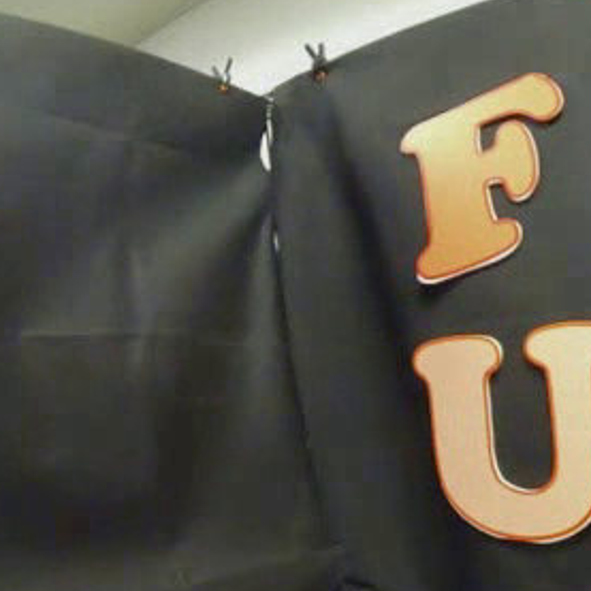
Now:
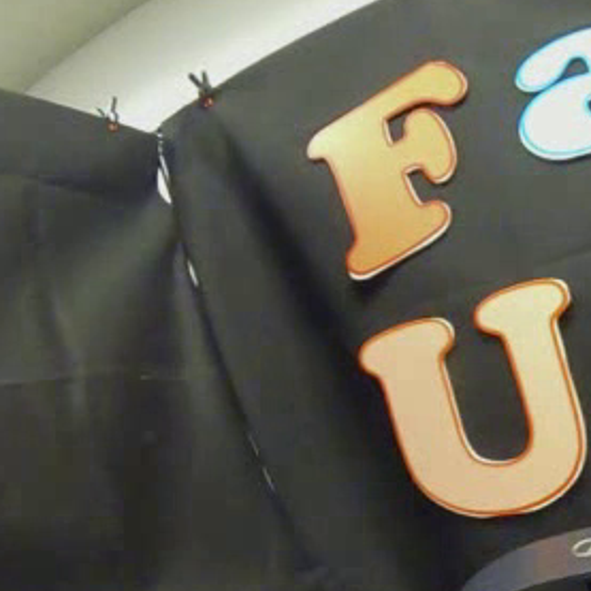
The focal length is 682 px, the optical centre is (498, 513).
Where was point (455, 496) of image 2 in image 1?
[477, 512]
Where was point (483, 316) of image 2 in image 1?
[532, 346]
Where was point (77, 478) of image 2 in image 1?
[120, 438]
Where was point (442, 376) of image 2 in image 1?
[485, 396]
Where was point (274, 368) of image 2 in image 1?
[334, 349]
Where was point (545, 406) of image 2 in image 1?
[573, 447]
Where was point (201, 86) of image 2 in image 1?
[316, 58]
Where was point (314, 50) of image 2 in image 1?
[427, 40]
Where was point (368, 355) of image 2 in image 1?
[420, 358]
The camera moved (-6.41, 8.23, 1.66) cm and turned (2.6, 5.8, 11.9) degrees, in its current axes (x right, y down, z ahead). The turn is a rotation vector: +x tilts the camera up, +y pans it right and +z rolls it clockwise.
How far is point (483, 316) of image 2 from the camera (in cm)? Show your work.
Match in image 1: (532, 346)
Lens distortion: too large to triangulate
Depth by eye ≈ 83.1 cm
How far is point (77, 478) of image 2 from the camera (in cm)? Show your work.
Match in image 1: (120, 438)
Lens distortion: too large to triangulate
Depth by eye ≈ 71.7 cm
